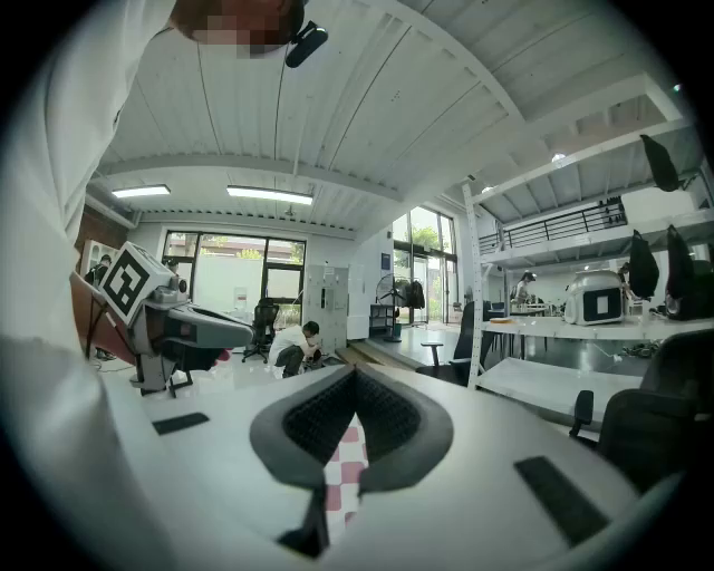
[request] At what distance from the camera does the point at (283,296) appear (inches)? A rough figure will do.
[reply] 147
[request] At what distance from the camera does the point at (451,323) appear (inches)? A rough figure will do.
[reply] 198
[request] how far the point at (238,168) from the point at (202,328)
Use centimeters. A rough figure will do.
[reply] 237
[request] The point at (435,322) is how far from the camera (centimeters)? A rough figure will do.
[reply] 537
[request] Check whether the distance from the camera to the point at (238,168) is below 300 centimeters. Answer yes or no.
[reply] Yes.
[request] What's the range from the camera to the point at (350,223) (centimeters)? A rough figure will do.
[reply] 367
